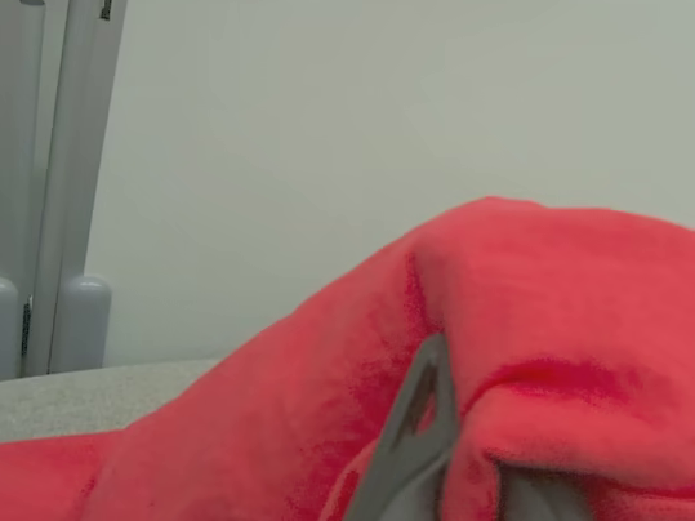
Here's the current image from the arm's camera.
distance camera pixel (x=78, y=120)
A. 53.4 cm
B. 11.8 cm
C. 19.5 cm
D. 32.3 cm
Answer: A
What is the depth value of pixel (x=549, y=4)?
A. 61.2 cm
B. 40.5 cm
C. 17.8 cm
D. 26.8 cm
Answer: A
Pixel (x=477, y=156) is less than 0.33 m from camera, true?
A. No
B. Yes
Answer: A
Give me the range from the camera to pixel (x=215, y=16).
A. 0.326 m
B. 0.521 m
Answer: B
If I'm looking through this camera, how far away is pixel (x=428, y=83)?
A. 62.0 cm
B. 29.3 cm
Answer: A
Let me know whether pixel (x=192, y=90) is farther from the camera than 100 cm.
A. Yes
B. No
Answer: B
